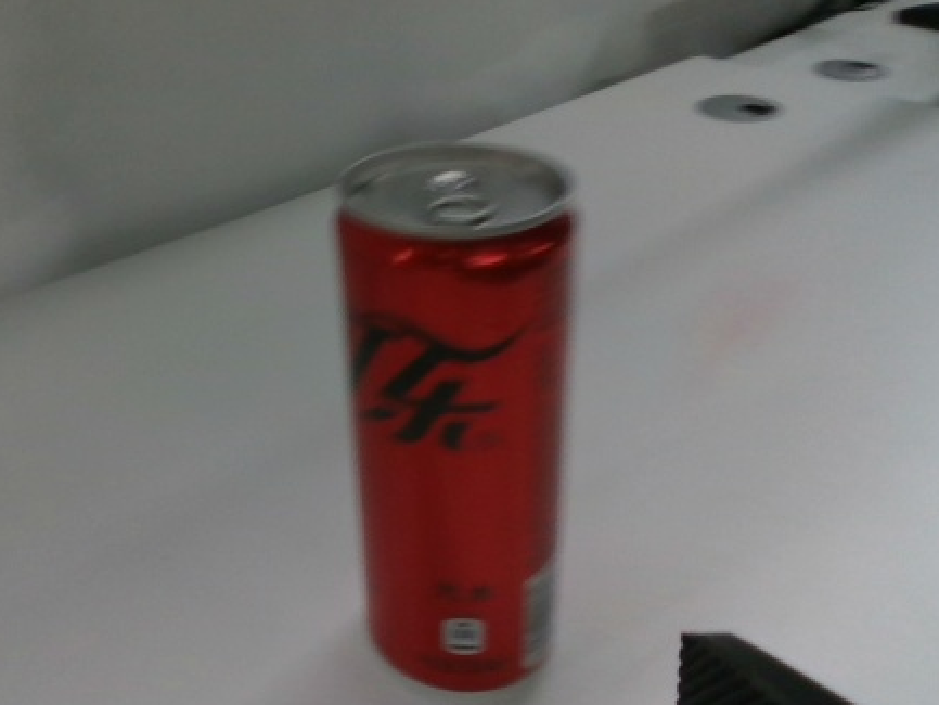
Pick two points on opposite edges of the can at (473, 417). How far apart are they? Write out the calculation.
True size ≈ 4.9 cm
Endpoints: (355, 411), (563, 423)
Apparent size = √((563 - 355)² + (423 - 411)²) = 208 px
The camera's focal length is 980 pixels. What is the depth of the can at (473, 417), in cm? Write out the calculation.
Distance from the camera = focal length · true size / apparent size = 980 · 4.9 / 208 = 23.1 cm
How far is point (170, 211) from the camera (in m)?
0.53
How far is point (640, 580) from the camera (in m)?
0.30
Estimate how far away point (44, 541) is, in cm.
34.0
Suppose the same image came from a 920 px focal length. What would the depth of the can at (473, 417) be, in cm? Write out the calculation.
Distance from the camera = focal length · true size / apparent size = 920 · 4.9 / 208 = 21.7 cm
